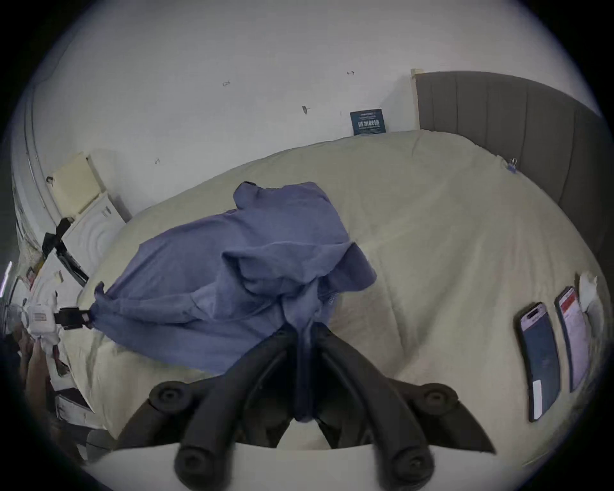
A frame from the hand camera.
- point (x=181, y=118) depth from viewpoint: 0.687 metres.
- point (x=181, y=118) / point (x=165, y=128) distance: 0.134 metres.
- estimated depth of point (x=265, y=123): 0.777 metres.
- point (x=167, y=173) z-depth: 0.895 metres.
- point (x=300, y=169) depth (from camera): 0.527 metres.
- depth at point (x=165, y=128): 0.701 metres.
- Distance (point (x=300, y=169), point (x=164, y=215)): 0.641 metres.
- sensor-to-point (x=179, y=154) distance: 0.828 metres.
